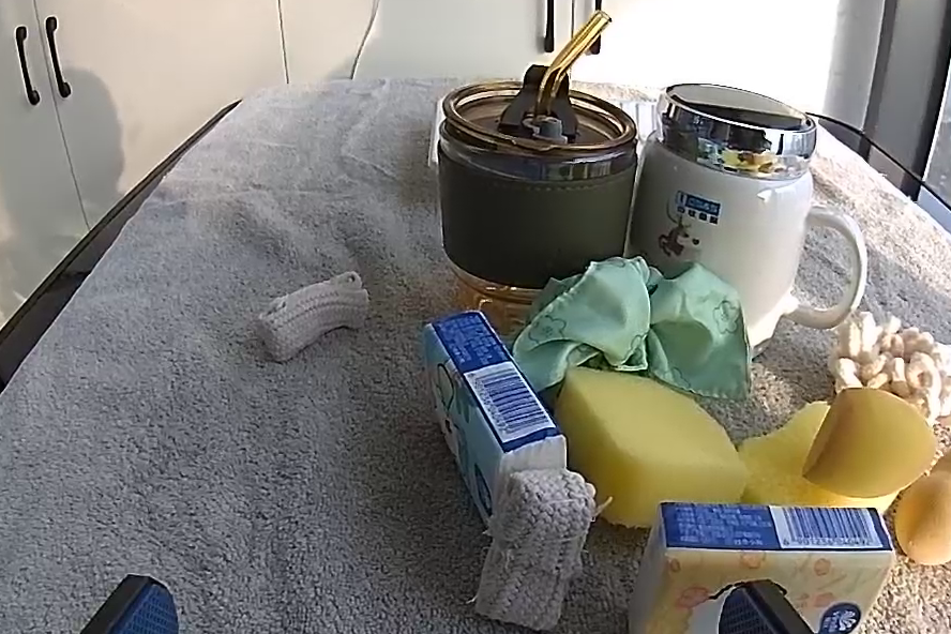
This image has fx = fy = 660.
Compared with the white lidded mug, does the blue tissue pack at column 488, row 404 have more room between it and the photo's bottom edge?

no

To place a cup beside the white lidded mug on the side away from the teardrop-shaped makeup sponge, should it go right or left of the white lidded mug in the image?

left

A curtain drawn across the picture starting from the right side would cover which first, the teardrop-shaped makeup sponge or the straw?

the teardrop-shaped makeup sponge

If this photo were flipped left to right, which half would the white lidded mug appear in, left or right?

left

